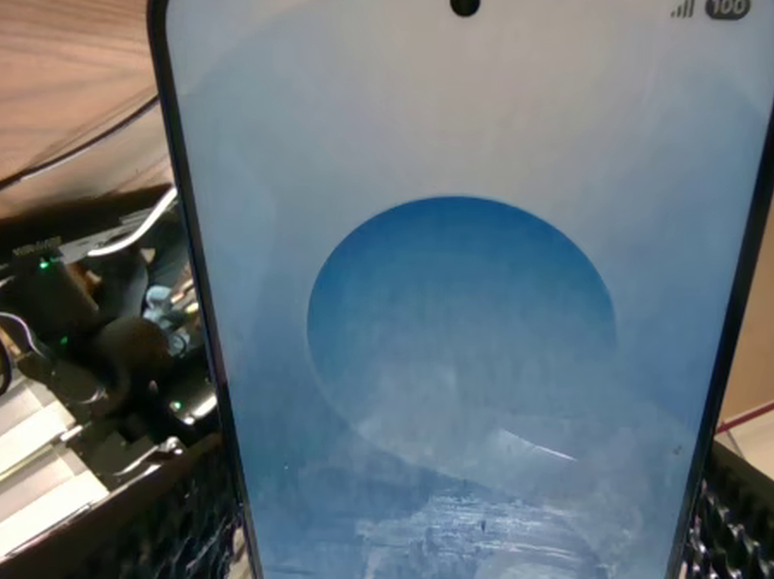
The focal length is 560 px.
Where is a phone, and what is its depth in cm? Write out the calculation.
Location: (476, 133)
Endpoints: (194, 267), (752, 270)
Size in pixels = √((752 − 194)² + (270 − 267)²) = 558 px
True size ≈ 7.4 cm
Depth = focal length × true size / size in pixels = 560 × 7.4 / 558 = 7.4 cm
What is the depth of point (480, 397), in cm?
8.2
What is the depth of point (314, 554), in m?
0.095
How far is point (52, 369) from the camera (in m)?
0.420
